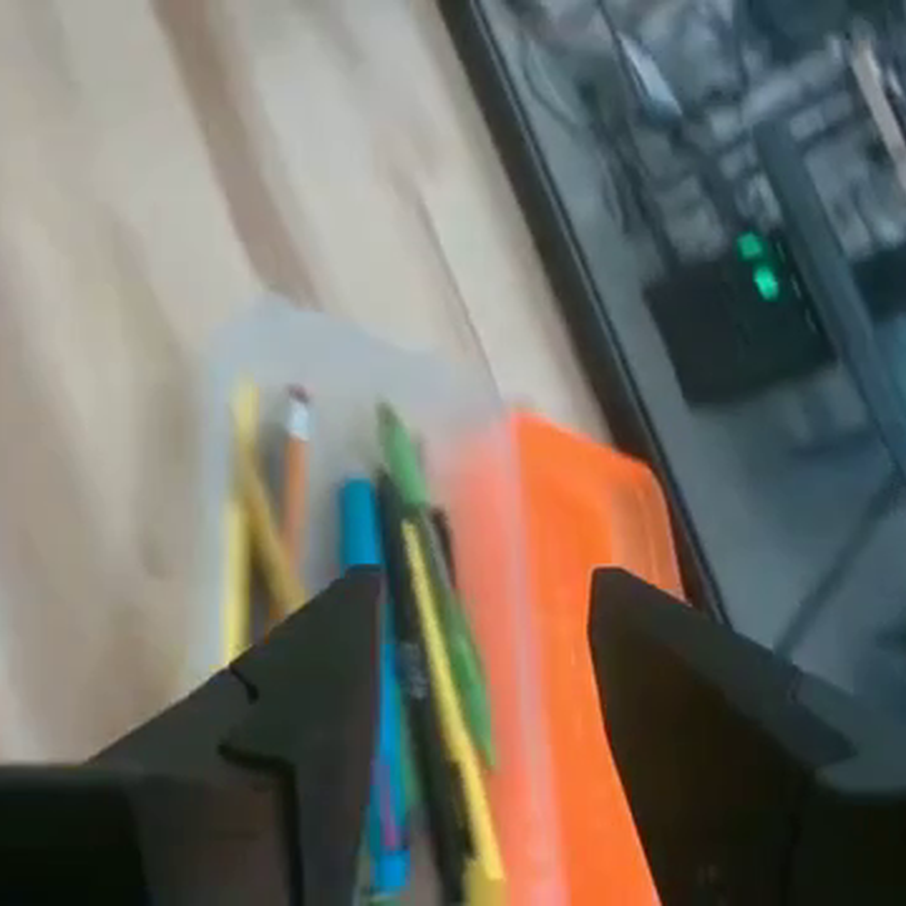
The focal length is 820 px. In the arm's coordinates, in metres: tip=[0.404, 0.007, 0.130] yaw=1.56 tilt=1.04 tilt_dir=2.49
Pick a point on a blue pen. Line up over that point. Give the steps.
Blue pen: at (356, 499)
Going straight down, the gripper lands at: (31, 695)
Offset right in the picture ≈ 0.094 m
Offset up in the picture ≈ 0.074 m
Picture right, in the arm's axes = (cos(yaw), sin(yaw)) = (cos(1.56), sin(1.56)) = (0.011, 1.000)
Picture up, in the arm's axes = (-sin(yaw), cos(yaw)) = (-1.000, 0.011)
Move = offset right * picture right + offset up * picture up = 0.094 * (0.011, 1.000) + 0.074 * (-1.000, 0.011) = (-0.073, 0.095) m
Goal = tip + move = (0.404, 0.007) + (-0.073, 0.095) = (0.331, 0.102) m
Length of the move = sqrt((-0.073)^2 + 0.095^2) = 0.120 m
Already lined up (within 0.02 m)? 0.120 >= 0.02, so no
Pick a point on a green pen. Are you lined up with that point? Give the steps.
Green pen: at (406, 476)
Going straight down, the gripper lands at: (31, 695)
Offset right in the picture ≈ 0.118 m
Offset up in the picture ≈ 0.089 m
Picture right, in the arm's axes = (cos(yaw), sin(yaw)) = (cos(1.56), sin(1.56)) = (0.011, 1.000)
Picture up, in the arm's axes = (-sin(yaw), cos(yaw)) = (-1.000, 0.011)
Move = offset right * picture right + offset up * picture up = 0.118 * (0.011, 1.000) + 0.089 * (-1.000, 0.011) = (-0.088, 0.119) m
Goal = tip + move = (0.404, 0.007) + (-0.088, 0.119) = (0.316, 0.126) m
Length of the move = sqrt((-0.088)^2 + 0.119^2) = 0.148 m
Lined up (within 0.02 m)? 0.148 >= 0.02, so no
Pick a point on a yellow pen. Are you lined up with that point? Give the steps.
Yellow pen: at (486, 869)
Going straight down, the gripper lands at: (31, 695)
Offset right in the picture ≈ 0.140 m
Offset up in the picture ≈ -0.043 m
Picture right, in the arm's axes = (cos(yaw), sin(yaw)) = (cos(1.56), sin(1.56)) = (0.011, 1.000)
Picture up, in the arm's axes = (-sin(yaw), cos(yaw)) = (-1.000, 0.011)
Move = offset right * picture right + offset up * picture up = 0.140 * (0.011, 1.000) + (-0.043) * (-1.000, 0.011) = (0.045, 0.140) m
Goal = tip + move = (0.404, 0.007) + (0.045, 0.140) = (0.449, 0.147) m
Length of the move = sqrt(0.045^2 + 0.140^2) = 0.147 m
Lined up (within 0.02 m)? 0.147 >= 0.02, so no
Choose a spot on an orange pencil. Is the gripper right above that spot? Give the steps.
Orange pencil: at (295, 461)
Going straight down, the gripper lands at: (31, 695)
Offset right in the picture ≈ 0.072 m
Offset up in the picture ≈ 0.084 m
Picture right, in the arm's axes = (cos(yaw), sin(yaw)) = (cos(1.56), sin(1.56)) = (0.011, 1.000)
Picture up, in the arm's axes = (-sin(yaw), cos(yaw)) = (-1.000, 0.011)
Move = offset right * picture right + offset up * picture up = 0.072 * (0.011, 1.000) + 0.084 * (-1.000, 0.011) = (-0.083, 0.073) m
Goal = tip + move = (0.404, 0.007) + (-0.083, 0.073) = (0.321, 0.080) m
Length of the move = sqrt((-0.083)^2 + 0.073^2) = 0.111 m
Lined up (within 0.02 m)? 0.111 >= 0.02, so no
